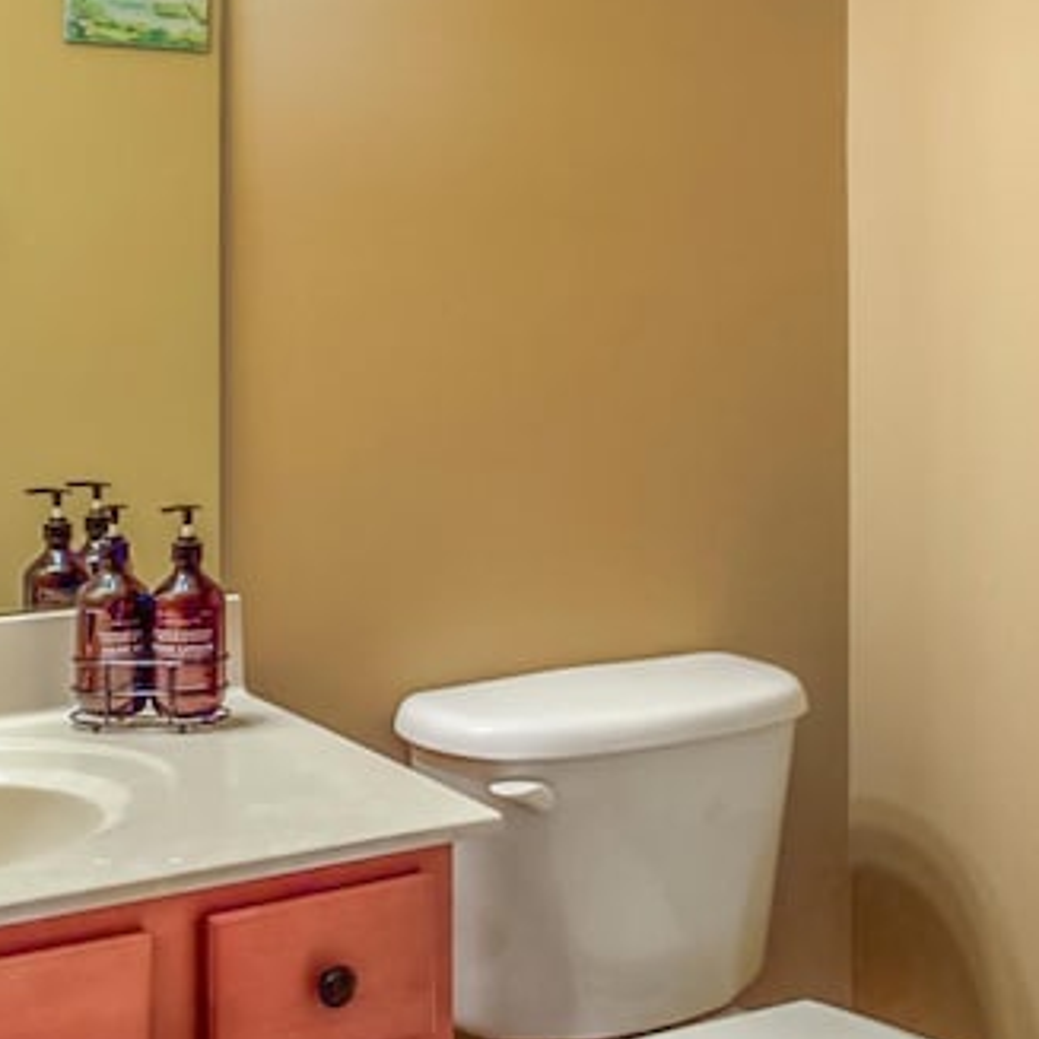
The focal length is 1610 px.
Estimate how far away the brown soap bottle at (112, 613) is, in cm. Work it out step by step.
Endpoints: (112, 504), (112, 720)
Actual span ~ 19.5 cm
Span in pixels = 720 - 504 = 216 px
Depth = focal length * actual span / span in pixels = 1610 * 19.5 / 216 = 145.3 cm
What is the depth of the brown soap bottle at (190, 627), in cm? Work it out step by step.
Endpoints: (186, 503), (190, 723)
Actual span ~ 19.9 cm
Span in pixels = sqrt((190 - 186)**2 + (723 - 503)**2) = 220 px
Depth = focal length * actual span / span in pixels = 1610 * 19.9 / 220 = 145.6 cm
